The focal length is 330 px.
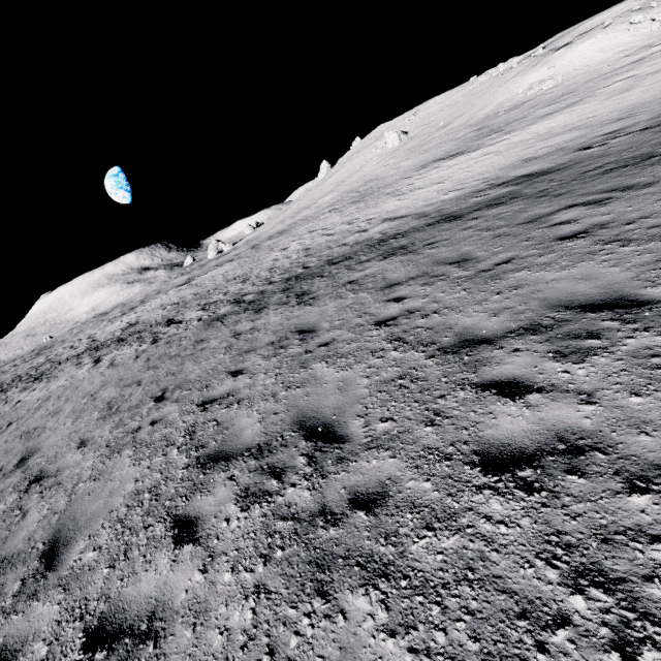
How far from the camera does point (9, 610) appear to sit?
3973 mm

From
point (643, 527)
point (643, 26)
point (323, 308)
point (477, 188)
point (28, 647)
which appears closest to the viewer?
point (643, 527)

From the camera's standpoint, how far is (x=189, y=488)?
462cm

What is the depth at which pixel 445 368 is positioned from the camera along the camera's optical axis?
4578 millimetres

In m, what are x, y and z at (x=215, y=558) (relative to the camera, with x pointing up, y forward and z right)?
(-2.34, 3.39, -1.18)

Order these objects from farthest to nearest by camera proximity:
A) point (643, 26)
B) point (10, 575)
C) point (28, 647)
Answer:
point (643, 26) > point (10, 575) > point (28, 647)

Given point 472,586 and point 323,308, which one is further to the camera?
point 323,308

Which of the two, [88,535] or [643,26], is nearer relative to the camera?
[88,535]

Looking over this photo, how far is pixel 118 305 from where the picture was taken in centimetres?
7044

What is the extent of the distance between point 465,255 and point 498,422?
591cm

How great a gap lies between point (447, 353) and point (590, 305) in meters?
1.95

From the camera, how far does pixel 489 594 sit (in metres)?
2.21

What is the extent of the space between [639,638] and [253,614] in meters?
2.59

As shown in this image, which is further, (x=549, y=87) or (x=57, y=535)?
(x=549, y=87)

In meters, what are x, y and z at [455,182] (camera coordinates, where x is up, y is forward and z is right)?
(8.58, 19.14, 7.27)

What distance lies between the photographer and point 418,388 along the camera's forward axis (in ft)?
14.5

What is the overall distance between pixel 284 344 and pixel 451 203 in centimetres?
1140

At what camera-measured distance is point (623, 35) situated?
2745cm

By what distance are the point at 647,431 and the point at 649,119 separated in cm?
1718

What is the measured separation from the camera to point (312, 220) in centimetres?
3497

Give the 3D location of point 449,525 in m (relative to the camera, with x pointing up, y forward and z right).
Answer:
(-1.59, 2.71, 0.98)

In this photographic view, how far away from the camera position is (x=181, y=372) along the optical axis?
9758 millimetres

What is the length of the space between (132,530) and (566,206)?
11.1m
